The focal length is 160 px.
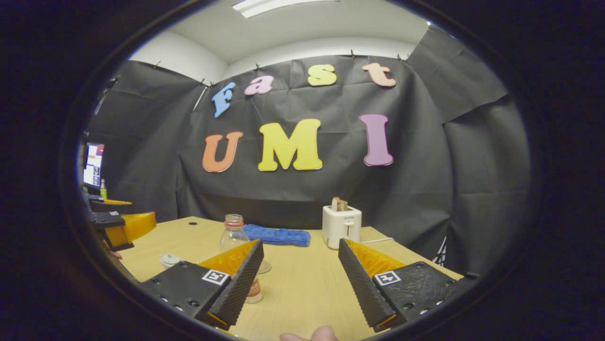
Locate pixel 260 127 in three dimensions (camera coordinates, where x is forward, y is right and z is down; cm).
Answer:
(87.4, -26.9, -33.0)

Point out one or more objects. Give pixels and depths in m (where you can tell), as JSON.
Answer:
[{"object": "teapot", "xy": [169, 259]}, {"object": "bottle", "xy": [233, 233], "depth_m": 0.200}, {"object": "coaster", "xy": [263, 267], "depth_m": 0.361}]

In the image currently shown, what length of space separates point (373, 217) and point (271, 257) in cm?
54.4

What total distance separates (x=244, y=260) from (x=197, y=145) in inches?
49.42

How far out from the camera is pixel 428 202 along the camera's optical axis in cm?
56.6

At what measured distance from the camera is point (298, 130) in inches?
31.51

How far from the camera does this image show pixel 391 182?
2.139ft

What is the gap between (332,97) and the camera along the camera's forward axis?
807 mm

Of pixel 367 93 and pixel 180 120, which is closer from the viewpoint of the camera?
pixel 367 93

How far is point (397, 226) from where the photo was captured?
62.4cm

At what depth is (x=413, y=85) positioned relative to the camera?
630 millimetres

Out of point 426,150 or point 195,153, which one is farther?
point 195,153

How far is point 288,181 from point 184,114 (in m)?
1.279

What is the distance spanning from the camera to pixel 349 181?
0.706 metres

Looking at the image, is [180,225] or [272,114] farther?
[272,114]

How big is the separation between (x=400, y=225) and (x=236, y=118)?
4.158 feet

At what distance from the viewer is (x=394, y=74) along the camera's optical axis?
698 millimetres

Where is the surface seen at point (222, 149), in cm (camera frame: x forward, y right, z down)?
(90.8, -54.8, -18.9)
